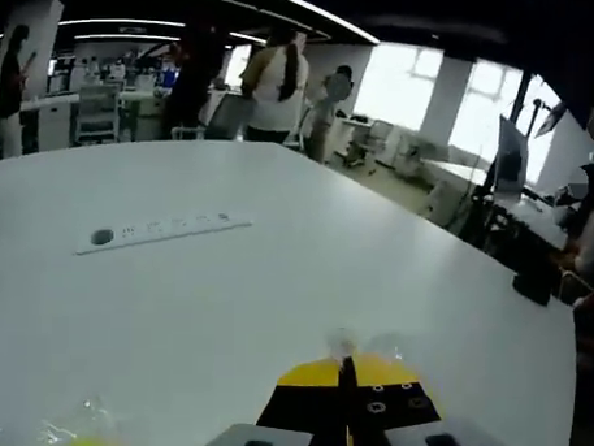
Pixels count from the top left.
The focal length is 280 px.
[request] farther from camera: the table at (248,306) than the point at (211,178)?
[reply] Nope
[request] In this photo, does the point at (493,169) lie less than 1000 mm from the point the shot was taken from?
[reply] Yep
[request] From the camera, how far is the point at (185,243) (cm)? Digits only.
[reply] 37.2
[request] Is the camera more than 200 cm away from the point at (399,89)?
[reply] Yep
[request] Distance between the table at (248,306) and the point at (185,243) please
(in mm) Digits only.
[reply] 147
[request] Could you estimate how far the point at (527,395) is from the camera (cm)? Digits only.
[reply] 19.0
